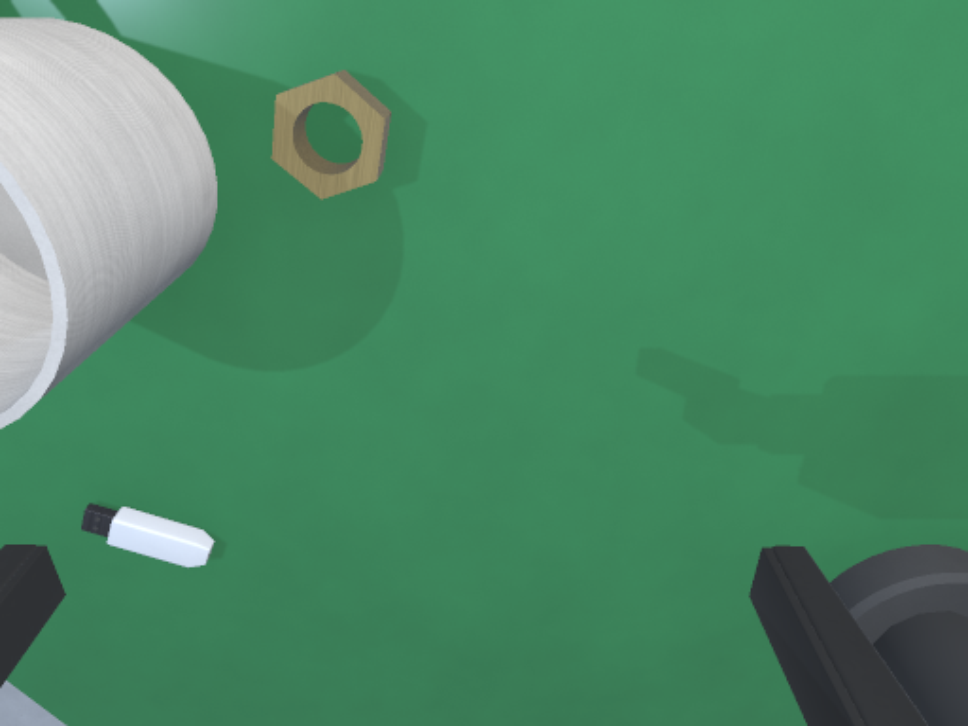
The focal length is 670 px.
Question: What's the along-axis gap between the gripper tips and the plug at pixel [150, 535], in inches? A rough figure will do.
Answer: 6 inches.

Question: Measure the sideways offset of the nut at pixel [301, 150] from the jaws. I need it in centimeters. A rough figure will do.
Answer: Left 5 centimeters.

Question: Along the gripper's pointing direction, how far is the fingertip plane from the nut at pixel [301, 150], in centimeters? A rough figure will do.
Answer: 15 centimeters.

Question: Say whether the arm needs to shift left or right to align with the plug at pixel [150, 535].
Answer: Left.

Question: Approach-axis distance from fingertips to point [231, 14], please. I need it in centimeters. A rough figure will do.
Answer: 16 centimeters.

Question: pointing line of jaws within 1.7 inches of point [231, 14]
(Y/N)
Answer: N.

